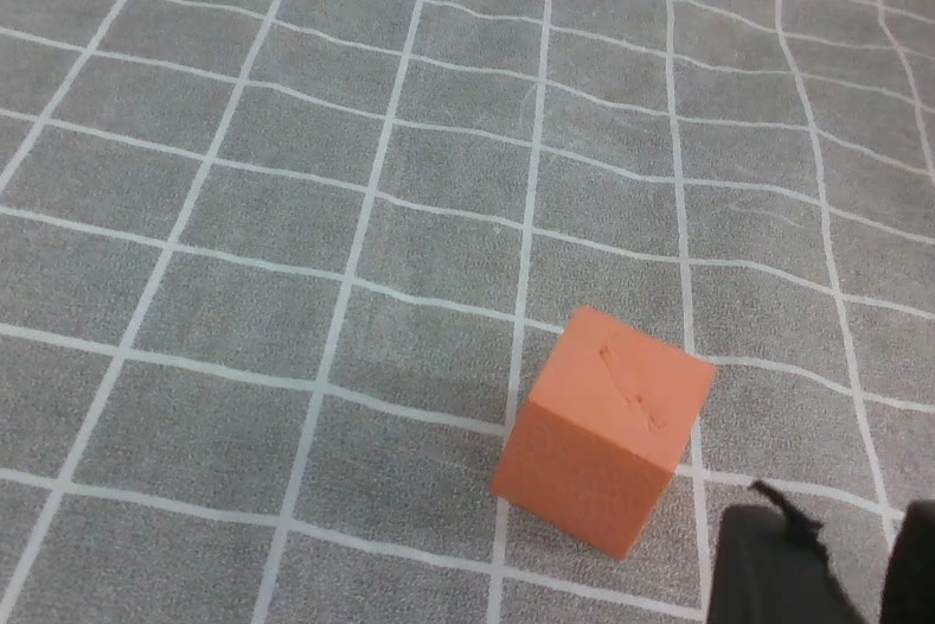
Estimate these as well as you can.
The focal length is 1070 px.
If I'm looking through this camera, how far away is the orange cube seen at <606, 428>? 8.9 inches
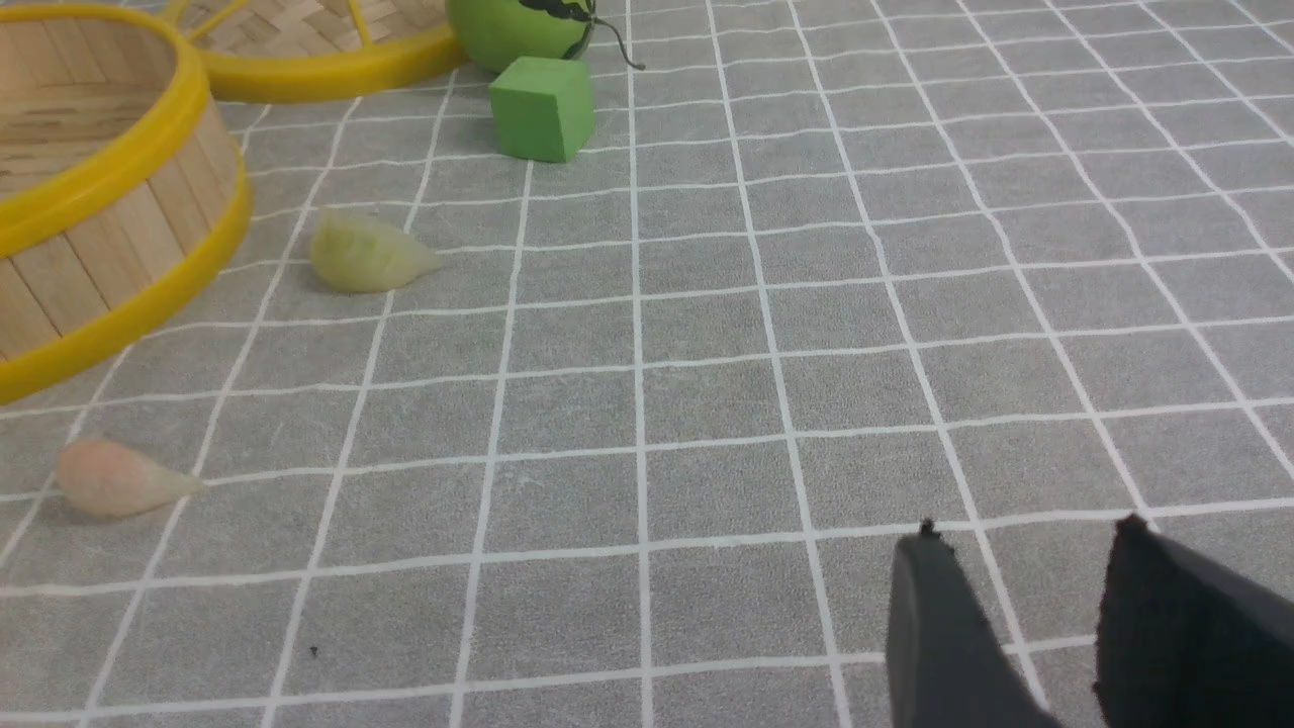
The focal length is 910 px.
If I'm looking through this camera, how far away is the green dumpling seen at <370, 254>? 13.9 inches
